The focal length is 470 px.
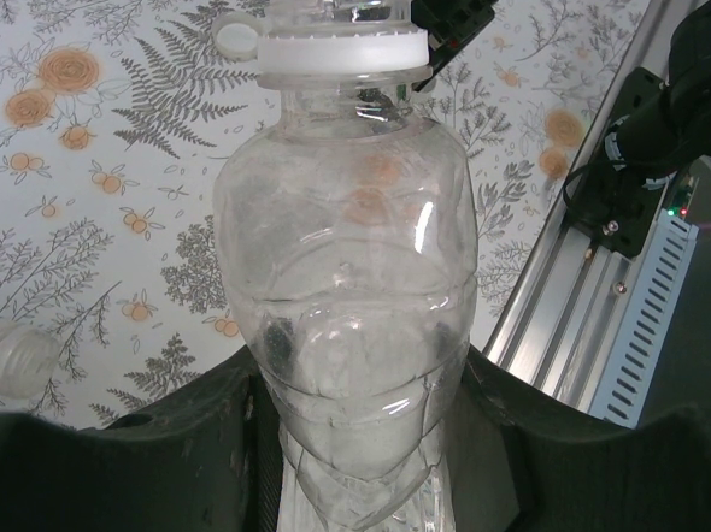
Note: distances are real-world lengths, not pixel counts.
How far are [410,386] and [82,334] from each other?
28.0cm

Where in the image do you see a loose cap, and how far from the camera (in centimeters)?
[234, 37], 38.6 centimeters

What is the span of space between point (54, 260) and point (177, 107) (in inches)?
5.57

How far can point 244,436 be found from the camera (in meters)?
0.086

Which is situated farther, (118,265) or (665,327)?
(665,327)

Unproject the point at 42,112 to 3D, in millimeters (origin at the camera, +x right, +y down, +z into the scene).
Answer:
(-223, -110, 337)

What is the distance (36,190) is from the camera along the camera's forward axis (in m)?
0.320

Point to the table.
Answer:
[88,224]

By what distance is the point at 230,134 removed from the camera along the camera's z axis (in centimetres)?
36.1

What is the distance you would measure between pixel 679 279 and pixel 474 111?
0.230m

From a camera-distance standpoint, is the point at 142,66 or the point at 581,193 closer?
the point at 142,66

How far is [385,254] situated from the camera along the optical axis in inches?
3.23

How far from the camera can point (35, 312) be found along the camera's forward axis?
0.975 feet

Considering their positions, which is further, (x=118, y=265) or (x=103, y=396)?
(x=118, y=265)

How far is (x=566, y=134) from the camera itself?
427 mm

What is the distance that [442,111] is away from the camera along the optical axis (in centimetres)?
40.7

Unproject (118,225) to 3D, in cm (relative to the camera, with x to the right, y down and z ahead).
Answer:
(-16.2, -2.8, 32.4)

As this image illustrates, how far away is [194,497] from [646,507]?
53mm

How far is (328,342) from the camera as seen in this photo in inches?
3.21
